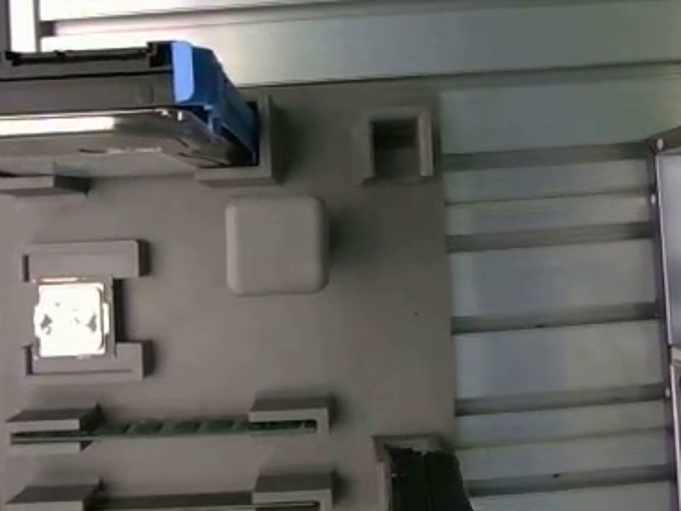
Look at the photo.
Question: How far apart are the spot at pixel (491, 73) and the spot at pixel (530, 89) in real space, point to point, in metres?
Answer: around 0.021 metres

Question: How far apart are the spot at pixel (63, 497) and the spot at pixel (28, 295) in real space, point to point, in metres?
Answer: around 0.093 metres

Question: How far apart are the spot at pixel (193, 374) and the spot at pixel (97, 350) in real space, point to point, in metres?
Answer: around 0.045 metres

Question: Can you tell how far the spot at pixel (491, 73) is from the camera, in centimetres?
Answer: around 35.2 centimetres

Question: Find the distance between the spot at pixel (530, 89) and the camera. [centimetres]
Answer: around 35.2 centimetres

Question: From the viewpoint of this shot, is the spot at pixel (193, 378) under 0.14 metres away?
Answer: no

